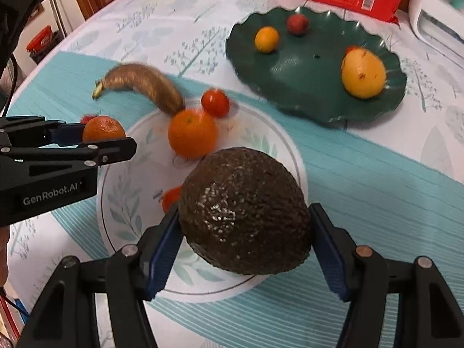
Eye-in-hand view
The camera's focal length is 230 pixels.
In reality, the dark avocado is 6.0 cm wide.
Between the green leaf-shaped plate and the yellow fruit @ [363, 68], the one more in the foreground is the yellow fruit.
